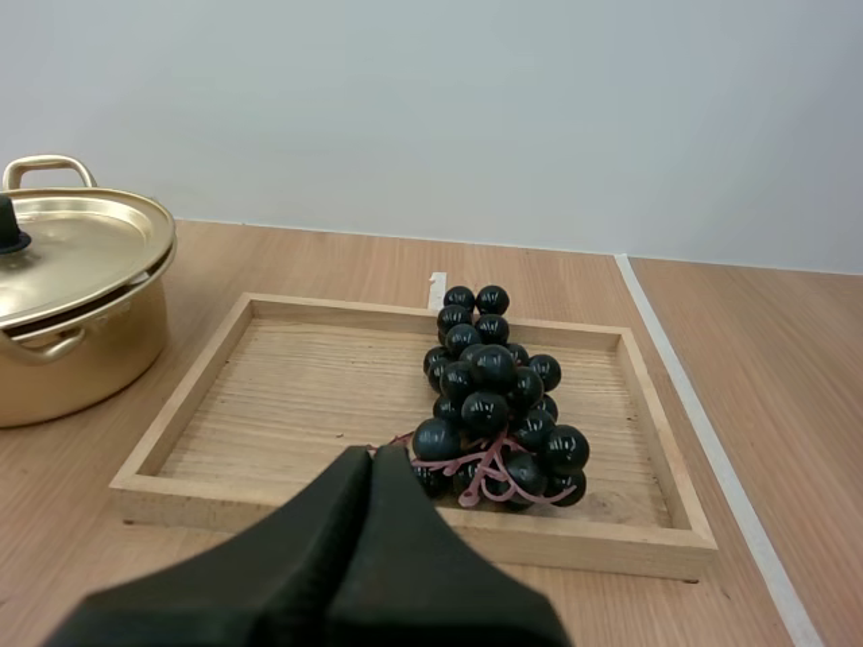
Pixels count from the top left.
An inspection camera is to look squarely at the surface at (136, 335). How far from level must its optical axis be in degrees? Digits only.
12
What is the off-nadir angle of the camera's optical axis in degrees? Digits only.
54
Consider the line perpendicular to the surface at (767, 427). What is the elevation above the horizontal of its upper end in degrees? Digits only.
90
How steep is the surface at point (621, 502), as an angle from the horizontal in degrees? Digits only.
1
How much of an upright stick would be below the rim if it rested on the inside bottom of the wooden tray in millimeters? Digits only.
16
